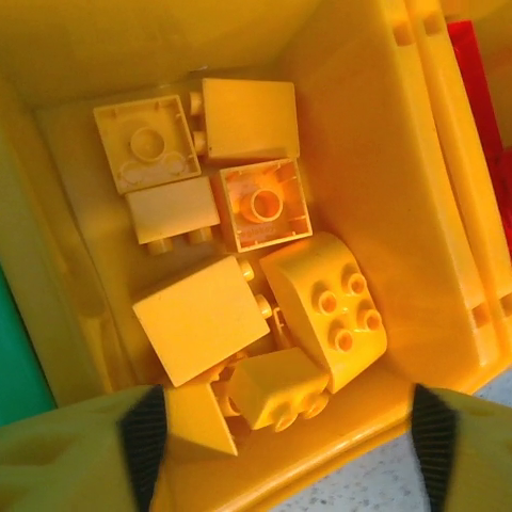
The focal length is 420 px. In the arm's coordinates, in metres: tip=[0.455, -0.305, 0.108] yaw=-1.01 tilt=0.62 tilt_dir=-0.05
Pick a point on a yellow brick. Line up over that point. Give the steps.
Yellow brick: at (200, 317)
Going straight down, the gripper lands at: (228, 356)
Offset right in the picture ~ -0.010 m
Offset up in the picture ~ 0.014 m
Picture right, in the arm's axes = (cos(yaw), sin(yaw)) = (cos(-1.01), sin(-1.01)) = (0.532, -0.847)
Picture up, in the arm's axes = (-sin(yaw), cos(yaw)) = (0.847, 0.532)
Move = offset right * picture right + offset up * picture up = -0.010 * (0.532, -0.847) + 0.014 * (0.847, 0.532) = (0.007, 0.016) m
Target = tip + move = (0.455, -0.305) + (0.007, 0.016) = (0.462, -0.289) m
Length of the move = sqrt(0.007**2 + 0.016**2) = 0.017 m
Lined up already (within 0.02 m)? 0.017 < 0.02, so yes
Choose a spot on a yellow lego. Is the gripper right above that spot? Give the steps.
Yellow lego: at (318, 283)
Going straight down, the gripper lands at: (228, 356)
Offset right in the picture ~ 0.035 m
Offset up in the picture ~ 0.025 m
Picture right, in the arm's axes = (cos(yaw), sin(yaw)) = (cos(-1.01), sin(-1.01)) = (0.532, -0.847)
Picture up, in the arm's axes = (-sin(yaw), cos(yaw)) = (0.847, 0.532)
Move = offset right * picture right + offset up * picture up = 0.035 * (0.532, -0.847) + 0.025 * (0.847, 0.532) = (0.040, -0.016) m
Target = tip + move = (0.455, -0.305) + (0.040, -0.016) = (0.495, -0.321) m
Length of the move = sqrt(0.040**2 + (-0.016)**2) = 0.043 m
Lined up (within 0.02 m)? 0.043 >= 0.02, so no
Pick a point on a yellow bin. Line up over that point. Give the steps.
Yellow bin: at (29, 66)
Going straight down, the gripper lands at: (228, 356)
Offset right in the picture ~ -0.063 m
Offset up in the picture ~ 0.090 m
Picture right, in the arm's axes = (cos(yaw), sin(yaw)) = (cos(-1.01), sin(-1.01)) = (0.532, -0.847)
Picture up, in the arm's axes = (-sin(yaw), cos(yaw)) = (0.847, 0.532)
Move = offset right * picture right + offset up * picture up = -0.063 * (0.532, -0.847) + 0.090 * (0.847, 0.532) = (0.043, 0.101) m
Target = tip + move = (0.455, -0.305) + (0.043, 0.101) = (0.498, -0.204) m
Length of the move = sqrt(0.043**2 + 0.101**2) = 0.110 m
Lined up already (within 0.02 m)? 0.110 >= 0.02, so no
